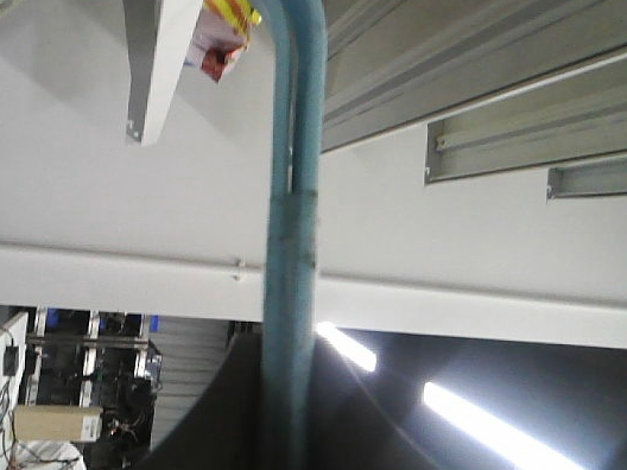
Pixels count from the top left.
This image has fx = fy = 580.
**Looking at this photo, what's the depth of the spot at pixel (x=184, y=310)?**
1.22 m.

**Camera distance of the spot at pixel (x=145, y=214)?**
1.18 m.

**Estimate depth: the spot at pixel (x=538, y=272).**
1.42 m.

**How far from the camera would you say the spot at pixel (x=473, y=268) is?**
1.36 m.

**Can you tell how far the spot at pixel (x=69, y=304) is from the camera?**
1.22 m.

